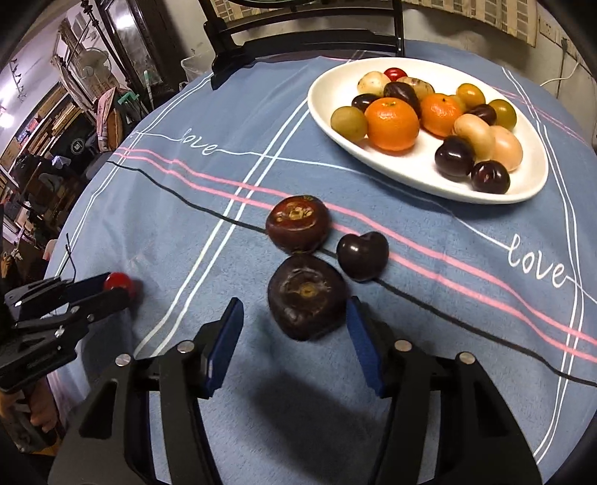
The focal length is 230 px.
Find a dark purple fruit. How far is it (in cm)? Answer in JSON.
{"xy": [308, 293], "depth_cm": 11.9}
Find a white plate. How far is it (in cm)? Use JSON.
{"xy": [332, 90], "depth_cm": 20.9}
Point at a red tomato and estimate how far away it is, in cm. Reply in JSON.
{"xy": [116, 280], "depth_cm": 14.2}
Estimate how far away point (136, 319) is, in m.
0.15
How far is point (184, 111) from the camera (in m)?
0.32
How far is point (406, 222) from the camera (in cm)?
14.4
